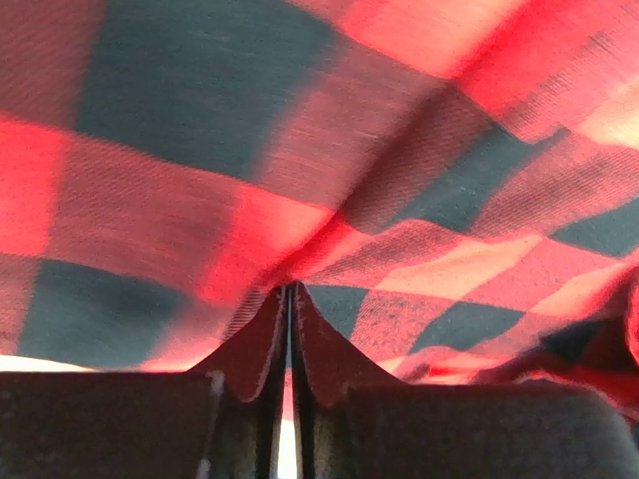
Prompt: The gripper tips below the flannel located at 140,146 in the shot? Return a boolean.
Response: True

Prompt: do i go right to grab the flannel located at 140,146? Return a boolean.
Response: False

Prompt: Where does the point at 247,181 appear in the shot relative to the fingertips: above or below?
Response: Above

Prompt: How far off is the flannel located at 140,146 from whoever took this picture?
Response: 0.094 m

